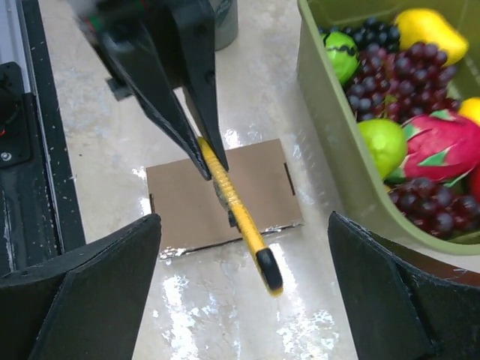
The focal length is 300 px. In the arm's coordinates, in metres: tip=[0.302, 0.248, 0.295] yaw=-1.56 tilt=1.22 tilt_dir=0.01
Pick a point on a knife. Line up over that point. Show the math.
Knife: at (238, 210)
Where the gripper would land: (243, 230)
Gap right in the image ≈ -0.004 m
Gap up in the image ≈ 0.014 m
Image right, in the arm's axes = (cos(yaw), sin(yaw)) = (cos(-1.56), sin(-1.56)) = (0.011, -1.000)
Image up, in the arm's axes = (-sin(yaw), cos(yaw)) = (1.000, 0.011)
Move = gap right × image right + gap up × image up = -0.004 × (0.011, -1.000) + 0.014 × (1.000, 0.011) = (0.014, 0.004) m
Goal = tip + move = (0.302, 0.248) + (0.014, 0.004) = (0.316, 0.252) m
Length of the move = √(0.014² + 0.004²) = 0.015 m
Lined up already (within 0.02 m)? 0.015 < 0.02, so yes
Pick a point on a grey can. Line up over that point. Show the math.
Grey can: at (223, 19)
Where the gripper would land: (243, 230)
Gap right in the image ≈ -0.037 m
Gap up in the image ≈ 0.375 m
Image right, in the arm's axes = (cos(yaw), sin(yaw)) = (cos(-1.56), sin(-1.56)) = (0.011, -1.000)
Image up, in the arm's axes = (-sin(yaw), cos(yaw)) = (1.000, 0.011)
Move = gap right × image right + gap up × image up = -0.037 × (0.011, -1.000) + 0.375 × (1.000, 0.011) = (0.375, 0.041) m
Goal = tip + move = (0.302, 0.248) + (0.375, 0.041) = (0.677, 0.289) m
Length of the move = √(0.375² + 0.041²) = 0.377 m
Lined up already (within 0.02 m)? 0.377 ≥ 0.02, so no
